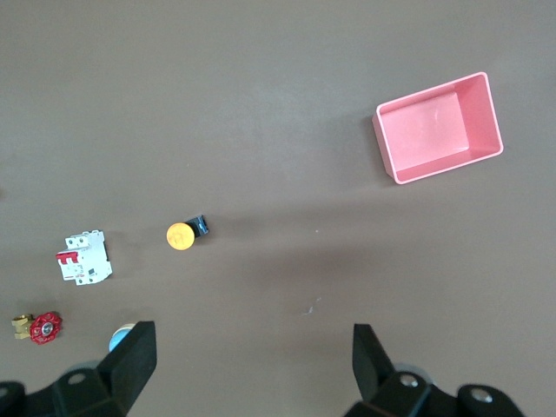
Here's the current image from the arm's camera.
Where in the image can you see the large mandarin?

Not in view.

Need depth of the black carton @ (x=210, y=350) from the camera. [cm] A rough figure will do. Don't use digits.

Not in this picture.

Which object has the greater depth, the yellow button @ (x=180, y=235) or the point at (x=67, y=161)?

The point at (x=67, y=161).

